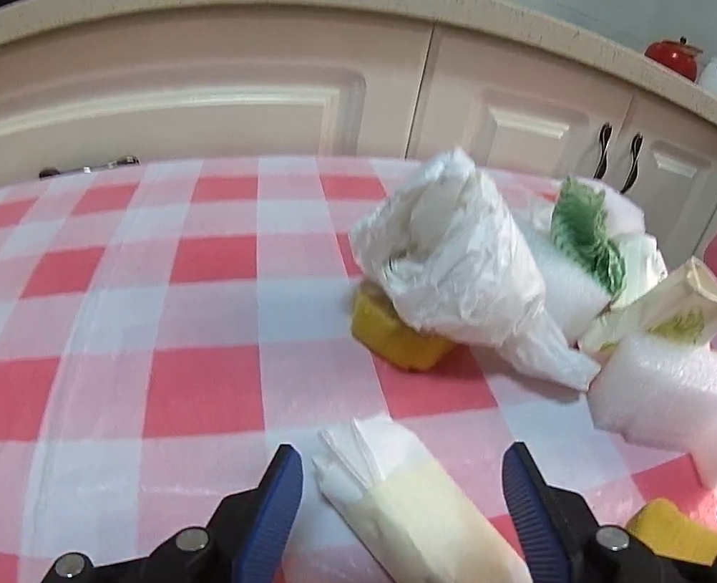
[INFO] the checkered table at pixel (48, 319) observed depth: 22.2 centimeters.
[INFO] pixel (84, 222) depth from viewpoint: 31.1 centimeters.
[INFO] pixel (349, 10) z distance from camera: 37.1 centimeters.
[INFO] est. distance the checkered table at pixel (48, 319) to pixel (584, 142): 60.3 centimeters.
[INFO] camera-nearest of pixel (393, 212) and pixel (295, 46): Pixel (393, 212).
